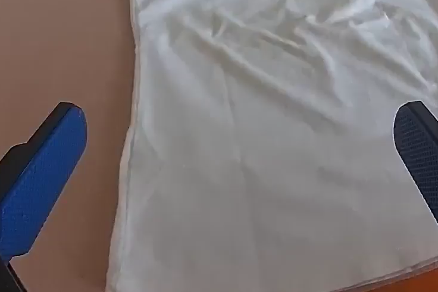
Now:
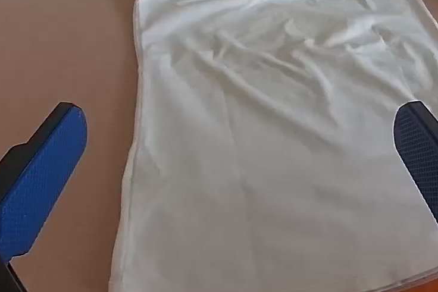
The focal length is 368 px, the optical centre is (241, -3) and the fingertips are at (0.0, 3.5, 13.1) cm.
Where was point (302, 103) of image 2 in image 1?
[304, 81]
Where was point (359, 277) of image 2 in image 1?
[366, 264]
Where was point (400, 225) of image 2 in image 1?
[406, 208]
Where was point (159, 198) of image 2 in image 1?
[156, 183]
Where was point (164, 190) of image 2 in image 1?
[162, 174]
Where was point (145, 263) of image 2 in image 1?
[142, 251]
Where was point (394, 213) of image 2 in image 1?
[399, 195]
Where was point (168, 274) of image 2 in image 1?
[166, 262]
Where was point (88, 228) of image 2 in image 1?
[84, 216]
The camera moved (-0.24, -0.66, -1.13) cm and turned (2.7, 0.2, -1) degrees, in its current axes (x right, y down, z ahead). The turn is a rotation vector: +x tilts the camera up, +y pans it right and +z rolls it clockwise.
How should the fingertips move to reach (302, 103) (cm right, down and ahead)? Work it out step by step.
Same point in image 1: (304, 81)
Lens distortion: small
Without the rotation = (304, 81) rotated by (-2.7, -0.2, 1) degrees = (302, 100)
Parallax in y = 100 - 103 = -3 px, too small to triangulate
Estimated depth ≈ 31.5 cm
Right of the camera ≈ 5.4 cm
Down from the camera ≈ 9.5 cm
Offset = (right, down, depth) - fingertips = (5.4, 9.5, 31.5) - (0.0, 3.5, 13.1) = (5.4, 6.0, 18.4) cm
If I closed now, would that point be between the fingertips? no
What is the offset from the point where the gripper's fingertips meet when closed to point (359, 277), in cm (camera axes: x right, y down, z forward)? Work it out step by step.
Same point in image 1: (366, 264)
Lens distortion: too large to triangulate
Estimated depth ≈ 18.2 cm
Right of the camera ≈ 7.9 cm
Down from the camera ≈ 18.7 cm
Offset = (right, down, depth) - fingertips = (7.9, 18.7, 18.2) - (0.0, 3.5, 13.1) = (7.9, 15.2, 5.1) cm
If I closed now, would that point be between the fingertips? no
